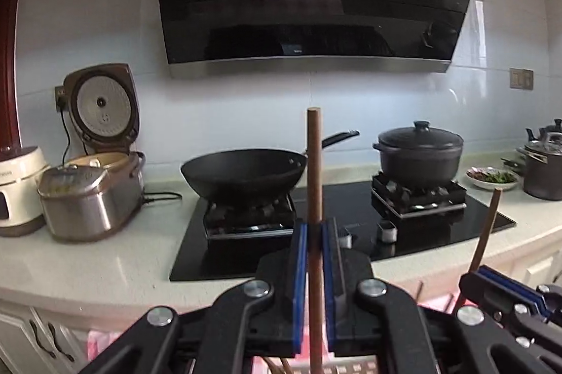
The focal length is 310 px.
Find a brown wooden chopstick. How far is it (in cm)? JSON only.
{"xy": [315, 173], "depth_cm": 14.3}
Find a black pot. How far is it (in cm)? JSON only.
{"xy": [420, 155], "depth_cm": 72.4}
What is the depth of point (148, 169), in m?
0.964
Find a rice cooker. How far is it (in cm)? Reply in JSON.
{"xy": [88, 193], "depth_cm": 58.3}
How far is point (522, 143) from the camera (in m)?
1.263
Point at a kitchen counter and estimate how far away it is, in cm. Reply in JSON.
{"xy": [78, 264], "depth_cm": 51.5}
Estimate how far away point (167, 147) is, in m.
0.962
